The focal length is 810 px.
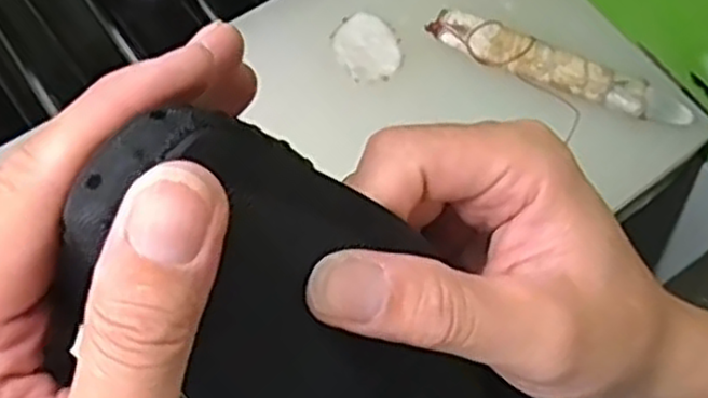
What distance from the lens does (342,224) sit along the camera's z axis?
8.52 inches

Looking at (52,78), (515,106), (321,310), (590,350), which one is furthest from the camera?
(52,78)

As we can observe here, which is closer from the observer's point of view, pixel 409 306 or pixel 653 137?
pixel 409 306

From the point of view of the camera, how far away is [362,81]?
49.8 centimetres

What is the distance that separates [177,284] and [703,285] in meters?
1.266

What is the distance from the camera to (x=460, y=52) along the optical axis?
502mm

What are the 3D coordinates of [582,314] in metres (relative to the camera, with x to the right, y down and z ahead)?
(0.065, 0.033, 0.234)

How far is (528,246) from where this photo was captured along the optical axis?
244 mm

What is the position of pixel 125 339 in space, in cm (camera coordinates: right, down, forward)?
(-4.6, 2.8, 16.2)

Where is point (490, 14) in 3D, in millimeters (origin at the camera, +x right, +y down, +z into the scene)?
(89, -121, 528)

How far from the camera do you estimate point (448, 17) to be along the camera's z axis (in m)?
0.509

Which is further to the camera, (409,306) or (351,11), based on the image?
(351,11)

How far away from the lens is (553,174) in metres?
0.243

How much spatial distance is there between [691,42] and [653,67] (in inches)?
1.18

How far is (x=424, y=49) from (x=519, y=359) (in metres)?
0.313

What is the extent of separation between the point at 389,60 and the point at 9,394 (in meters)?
0.371

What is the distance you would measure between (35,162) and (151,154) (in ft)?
0.083

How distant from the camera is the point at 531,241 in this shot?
244 mm

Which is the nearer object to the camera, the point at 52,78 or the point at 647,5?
the point at 647,5

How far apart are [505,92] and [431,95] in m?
0.045

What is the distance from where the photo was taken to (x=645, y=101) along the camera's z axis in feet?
1.622

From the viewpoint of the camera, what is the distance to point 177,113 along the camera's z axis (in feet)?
0.591

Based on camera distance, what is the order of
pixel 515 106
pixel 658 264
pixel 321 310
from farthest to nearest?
pixel 658 264 > pixel 515 106 > pixel 321 310
